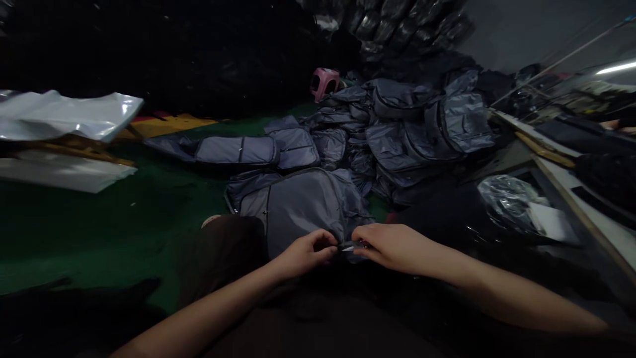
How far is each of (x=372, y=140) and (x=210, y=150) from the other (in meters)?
1.068

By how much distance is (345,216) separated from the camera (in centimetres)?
33.9

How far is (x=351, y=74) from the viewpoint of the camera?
2387 mm

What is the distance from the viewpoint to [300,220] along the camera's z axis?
1.289ft

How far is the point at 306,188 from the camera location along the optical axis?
418 mm

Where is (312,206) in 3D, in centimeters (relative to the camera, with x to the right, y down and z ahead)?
(-2.4, 8.3, 38.7)

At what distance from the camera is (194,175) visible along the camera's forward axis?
3.100ft

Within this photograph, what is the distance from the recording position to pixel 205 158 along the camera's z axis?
972 millimetres

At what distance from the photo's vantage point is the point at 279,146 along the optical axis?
1176 millimetres

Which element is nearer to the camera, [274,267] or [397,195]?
[274,267]

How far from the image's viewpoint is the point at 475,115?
96.1 centimetres

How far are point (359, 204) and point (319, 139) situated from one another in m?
1.034

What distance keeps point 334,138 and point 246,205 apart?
0.929 metres

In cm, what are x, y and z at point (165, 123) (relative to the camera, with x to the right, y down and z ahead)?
(-121.5, -58.8, 120.9)

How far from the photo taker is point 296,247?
269 mm

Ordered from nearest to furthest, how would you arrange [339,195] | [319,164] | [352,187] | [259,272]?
[259,272]
[339,195]
[352,187]
[319,164]

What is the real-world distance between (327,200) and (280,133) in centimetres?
106.2

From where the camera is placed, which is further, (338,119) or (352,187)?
(338,119)

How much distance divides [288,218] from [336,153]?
871 mm

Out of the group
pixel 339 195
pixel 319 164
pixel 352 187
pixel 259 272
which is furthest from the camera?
pixel 319 164

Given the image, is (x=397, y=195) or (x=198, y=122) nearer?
(x=397, y=195)

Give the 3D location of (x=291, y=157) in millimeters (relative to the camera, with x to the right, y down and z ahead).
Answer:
(-225, -229, 1134)

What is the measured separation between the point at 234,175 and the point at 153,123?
0.913m
